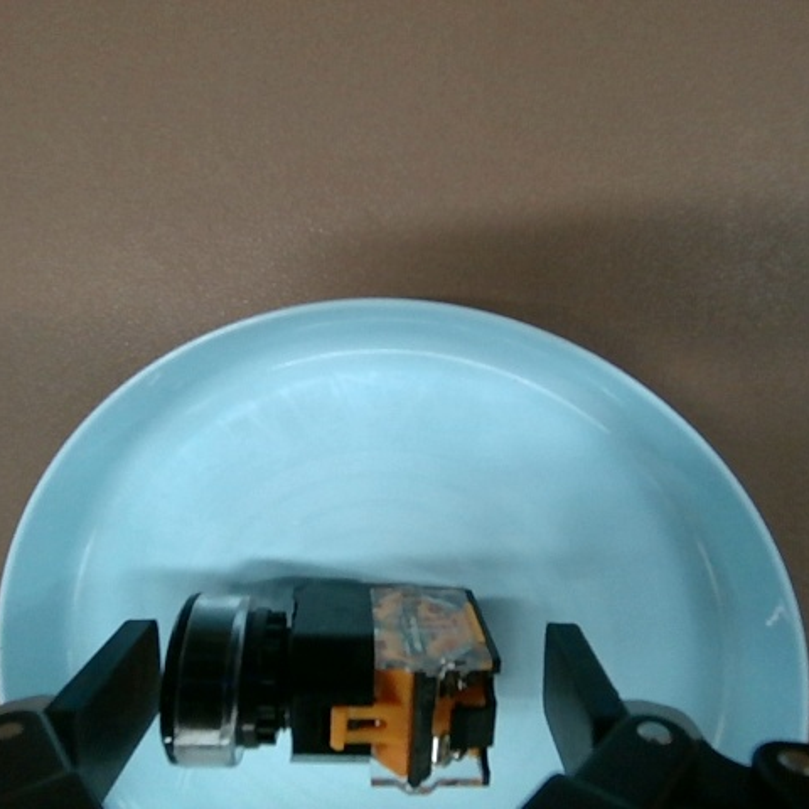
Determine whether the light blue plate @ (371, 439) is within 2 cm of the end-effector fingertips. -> No.
